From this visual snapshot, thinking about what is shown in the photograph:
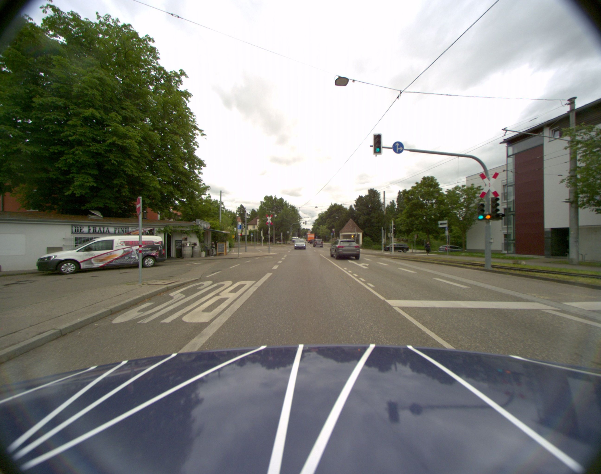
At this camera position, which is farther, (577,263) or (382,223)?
(382,223)

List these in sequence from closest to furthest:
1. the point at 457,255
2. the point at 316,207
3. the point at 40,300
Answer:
the point at 40,300, the point at 457,255, the point at 316,207

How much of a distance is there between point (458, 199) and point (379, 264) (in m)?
17.0

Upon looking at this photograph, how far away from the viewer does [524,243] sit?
61.5ft

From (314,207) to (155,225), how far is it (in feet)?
83.0

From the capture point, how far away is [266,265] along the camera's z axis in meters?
13.5

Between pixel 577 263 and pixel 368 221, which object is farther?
pixel 368 221

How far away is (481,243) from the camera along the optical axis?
25.1 m

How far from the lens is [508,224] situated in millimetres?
19921

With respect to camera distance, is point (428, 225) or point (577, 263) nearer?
point (577, 263)

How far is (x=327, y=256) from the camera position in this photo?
21295mm

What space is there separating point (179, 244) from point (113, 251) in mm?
6035

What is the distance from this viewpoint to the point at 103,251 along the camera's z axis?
11.4m

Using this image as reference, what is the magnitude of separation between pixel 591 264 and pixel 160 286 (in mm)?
25393

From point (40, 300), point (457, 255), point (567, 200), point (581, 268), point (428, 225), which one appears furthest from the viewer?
point (428, 225)

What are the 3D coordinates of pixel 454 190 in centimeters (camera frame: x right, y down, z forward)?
(1912, -611, 2645)

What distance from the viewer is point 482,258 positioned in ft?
65.3

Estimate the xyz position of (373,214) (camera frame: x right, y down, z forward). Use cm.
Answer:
(1424, -482, 4162)

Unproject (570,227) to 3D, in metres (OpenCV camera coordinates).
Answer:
(17.22, -0.78, 13.51)

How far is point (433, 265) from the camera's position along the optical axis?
12.9m

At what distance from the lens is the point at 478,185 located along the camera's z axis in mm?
25361

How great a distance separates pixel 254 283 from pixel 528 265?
740 inches

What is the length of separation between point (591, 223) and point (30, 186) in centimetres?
3709
